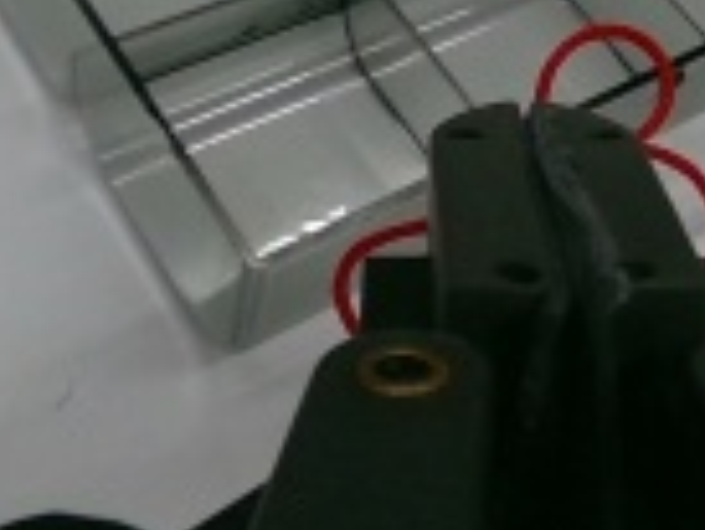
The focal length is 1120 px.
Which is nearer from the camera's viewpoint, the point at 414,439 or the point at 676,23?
the point at 414,439

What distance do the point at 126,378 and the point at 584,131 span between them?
0.116 metres

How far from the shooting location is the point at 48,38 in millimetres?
214

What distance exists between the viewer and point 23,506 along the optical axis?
0.191 meters

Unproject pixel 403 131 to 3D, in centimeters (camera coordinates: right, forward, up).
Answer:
(1.1, 23.7, 2.9)

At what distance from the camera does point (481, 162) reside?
0.351ft

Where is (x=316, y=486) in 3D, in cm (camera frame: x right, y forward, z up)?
(-0.2, 6.6, -1.3)

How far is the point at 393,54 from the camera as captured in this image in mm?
225

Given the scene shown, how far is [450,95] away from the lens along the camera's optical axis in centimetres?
21.8

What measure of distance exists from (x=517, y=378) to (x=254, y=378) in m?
0.126

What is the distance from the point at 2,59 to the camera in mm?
232

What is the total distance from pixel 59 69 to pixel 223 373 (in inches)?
2.63

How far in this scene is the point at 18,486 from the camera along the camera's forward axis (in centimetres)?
19.3

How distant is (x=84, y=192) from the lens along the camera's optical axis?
221mm

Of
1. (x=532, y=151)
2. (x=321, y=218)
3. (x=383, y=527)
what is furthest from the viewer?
(x=321, y=218)

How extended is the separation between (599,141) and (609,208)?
0.059ft
